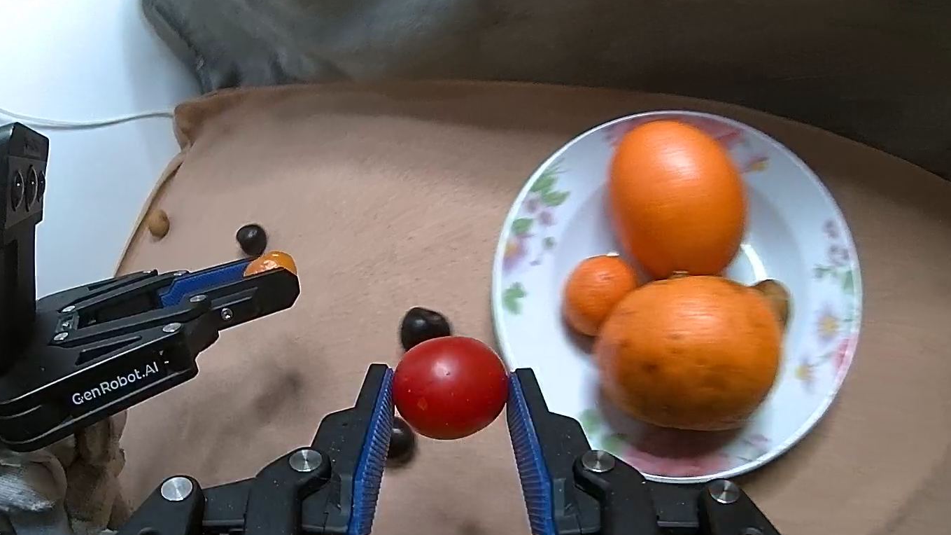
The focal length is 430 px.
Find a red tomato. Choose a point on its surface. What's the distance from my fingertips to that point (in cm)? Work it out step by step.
Where the fingertips would meet: at (449, 389), depth ≈ 12.9 cm
Red tomato: at (450, 387), depth ≈ 10.6 cm
Forward = object depth − fingertip depth = 10.6 − 12.9 = -2.3 cm
Right of the fingertips ≈ 0.0 cm
Down from the fingertips ≈ -0.7 cm
Distance = √(forward² + right² + down²) = √((-2.3)² + 0.0² + (-0.7)²) = 2.4 cm
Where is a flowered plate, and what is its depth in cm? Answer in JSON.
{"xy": [814, 220], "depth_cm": 15.2}
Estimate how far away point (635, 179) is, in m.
0.161
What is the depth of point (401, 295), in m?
0.248
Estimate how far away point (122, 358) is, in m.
0.104
